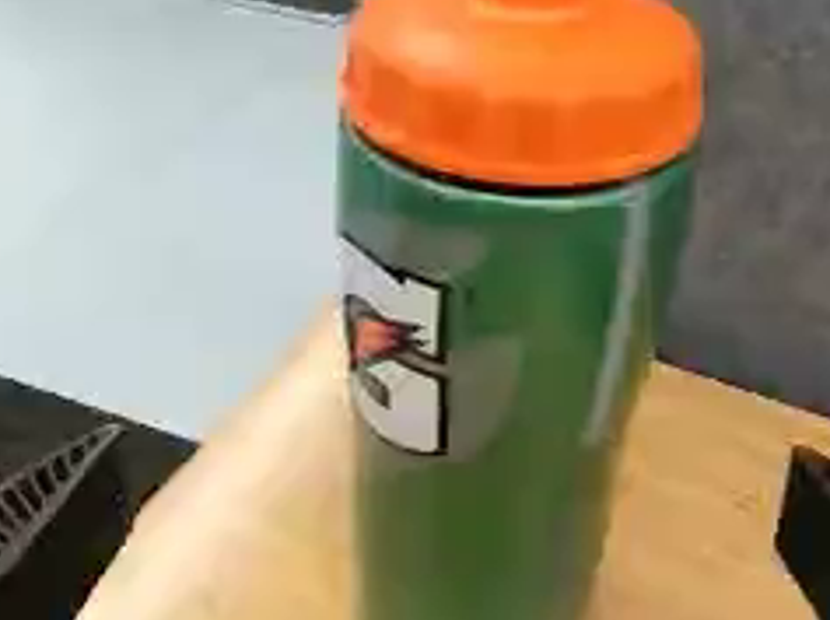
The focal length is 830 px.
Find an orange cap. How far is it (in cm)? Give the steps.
Position in the image: (516, 64)
Opposite edges: (348, 47), (698, 47)
Span in pixels = 698 - 348 = 350 px
Actual span ~ 6.2 cm
Depth = focal length * actual span / span in pixels = 830 * 6.2 / 350 = 14.7 cm
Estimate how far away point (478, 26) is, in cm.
14.1
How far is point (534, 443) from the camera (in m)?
0.181
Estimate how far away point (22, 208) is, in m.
1.667
